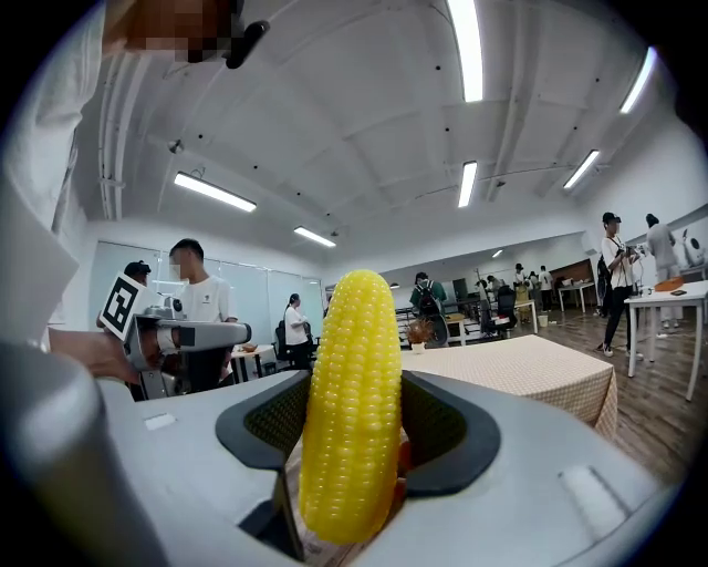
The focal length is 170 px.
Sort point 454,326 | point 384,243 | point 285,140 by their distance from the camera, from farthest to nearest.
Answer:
point 384,243 → point 454,326 → point 285,140

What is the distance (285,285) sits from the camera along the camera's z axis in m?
3.995

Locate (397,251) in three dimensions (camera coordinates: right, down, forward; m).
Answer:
(1.202, -0.920, 4.376)

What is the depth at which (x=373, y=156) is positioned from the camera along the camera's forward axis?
97.23 inches

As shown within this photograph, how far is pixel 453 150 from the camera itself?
2.175 meters

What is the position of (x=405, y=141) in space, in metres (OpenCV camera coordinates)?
(0.849, -2.356, 2.148)

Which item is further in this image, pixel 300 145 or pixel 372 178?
pixel 372 178

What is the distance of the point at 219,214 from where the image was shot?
105.51 inches

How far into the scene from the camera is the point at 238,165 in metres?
2.067

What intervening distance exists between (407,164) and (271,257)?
11.716 ft

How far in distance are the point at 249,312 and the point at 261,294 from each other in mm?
505

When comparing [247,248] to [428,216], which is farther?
[428,216]

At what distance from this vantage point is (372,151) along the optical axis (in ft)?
7.725

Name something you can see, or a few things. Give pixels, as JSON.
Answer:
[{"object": "corn cob", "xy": [352, 410]}]

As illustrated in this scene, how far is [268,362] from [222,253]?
2.356m

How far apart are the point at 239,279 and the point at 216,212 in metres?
1.461

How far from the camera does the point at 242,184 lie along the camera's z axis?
2.430 m

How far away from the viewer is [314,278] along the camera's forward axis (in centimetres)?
500.8
